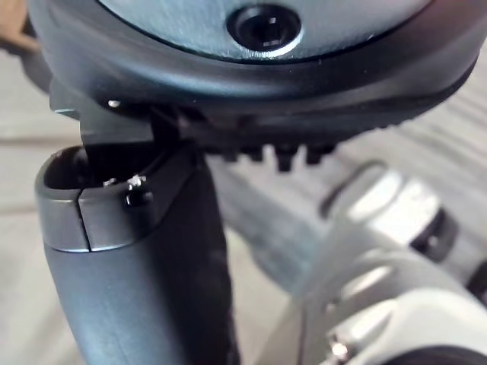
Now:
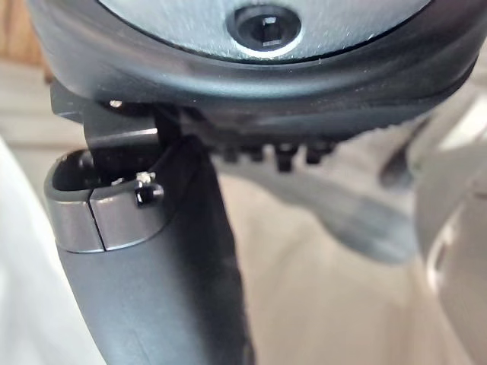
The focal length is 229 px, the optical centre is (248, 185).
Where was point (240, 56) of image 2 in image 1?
moved
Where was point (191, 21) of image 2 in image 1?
moved
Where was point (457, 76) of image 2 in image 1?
on the gripper
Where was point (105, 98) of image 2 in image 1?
on the gripper
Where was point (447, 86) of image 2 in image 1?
on the gripper
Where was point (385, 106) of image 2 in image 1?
on the gripper
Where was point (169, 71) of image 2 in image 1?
moved
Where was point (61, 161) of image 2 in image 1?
on the gripper
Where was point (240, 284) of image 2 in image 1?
on the gripper
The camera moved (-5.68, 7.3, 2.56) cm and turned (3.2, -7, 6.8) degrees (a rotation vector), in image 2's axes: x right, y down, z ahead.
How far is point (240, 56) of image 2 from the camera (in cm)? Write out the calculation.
Same point in image 1: it moved, so can't triangulate
Depth by eye ≈ 4.0 cm
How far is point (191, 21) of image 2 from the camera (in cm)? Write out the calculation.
Same point in image 1: it moved, so can't triangulate
Depth by eye ≈ 3.9 cm
